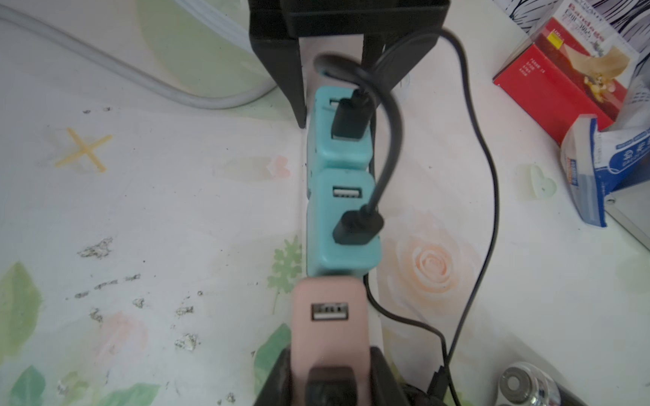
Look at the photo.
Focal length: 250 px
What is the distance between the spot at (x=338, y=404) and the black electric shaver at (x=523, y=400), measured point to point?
Just about 0.166 m.
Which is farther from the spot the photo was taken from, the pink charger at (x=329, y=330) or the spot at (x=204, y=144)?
The spot at (x=204, y=144), it's more distant.
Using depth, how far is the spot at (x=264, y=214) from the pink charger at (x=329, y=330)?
Looks like 0.105 m.
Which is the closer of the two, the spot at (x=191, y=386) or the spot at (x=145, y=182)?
The nearer one is the spot at (x=191, y=386).
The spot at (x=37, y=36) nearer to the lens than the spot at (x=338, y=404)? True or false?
False
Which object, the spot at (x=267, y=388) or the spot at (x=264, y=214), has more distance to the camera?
The spot at (x=264, y=214) lies farther out.
